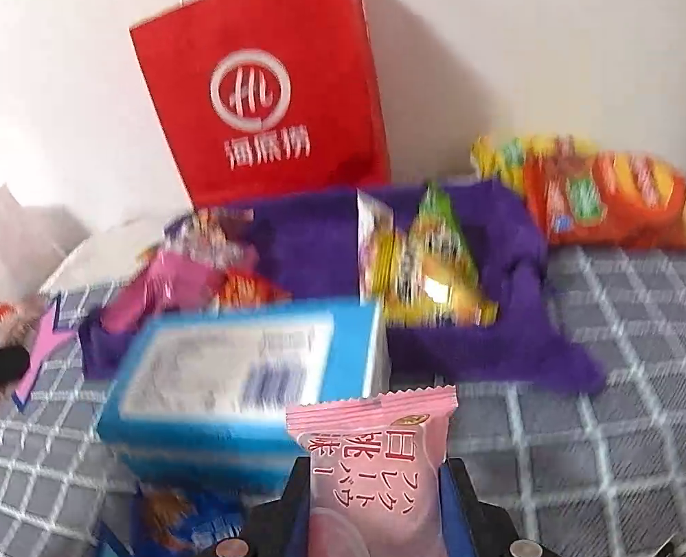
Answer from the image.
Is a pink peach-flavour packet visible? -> yes
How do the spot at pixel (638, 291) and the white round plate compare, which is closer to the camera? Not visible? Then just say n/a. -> n/a
